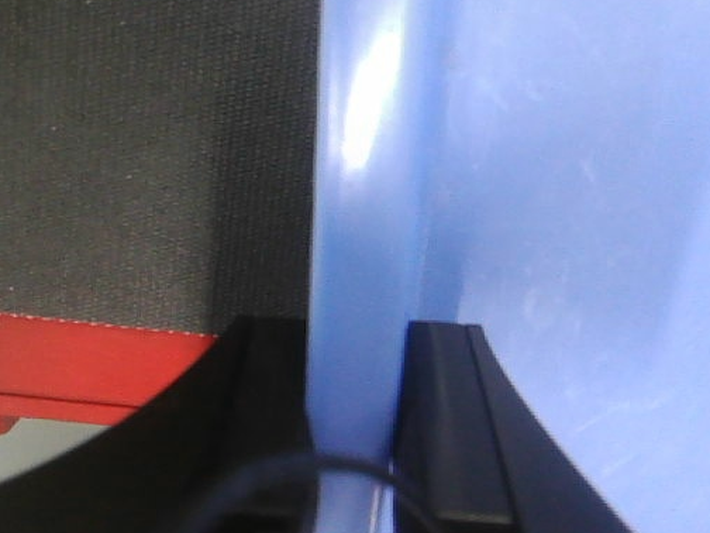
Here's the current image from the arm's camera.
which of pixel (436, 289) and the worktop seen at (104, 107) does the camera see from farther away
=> the worktop seen at (104, 107)
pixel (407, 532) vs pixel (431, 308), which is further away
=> pixel (431, 308)
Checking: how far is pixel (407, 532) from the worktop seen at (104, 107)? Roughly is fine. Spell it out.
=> fourteen centimetres
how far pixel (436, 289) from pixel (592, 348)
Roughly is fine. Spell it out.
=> four centimetres
